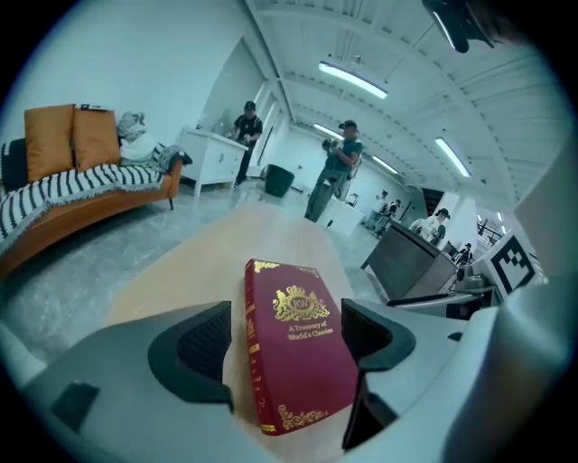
Q: What depth would a depth sensor at the camera report for the point at 229,292? Round it.
A: About 24 centimetres
Q: Estimate how far from the lens the point at 405,241 is. Round it.
A: About 114 centimetres
Q: Is it the point at 247,268 or the point at 353,187 that's closer to the camera?
A: The point at 247,268
Q: From the camera, how far is the point at 289,312? Round it.
A: About 20 centimetres
Q: Guess how far the point at 167,166 is from the lens. Round it.
A: About 78 centimetres
Q: Q: distance between the point at 353,187 and the point at 289,312? Round it.
A: About 569 centimetres
Q: Where along the depth axis is the point at 256,164, counting from the camera? Round it.
A: About 424 centimetres
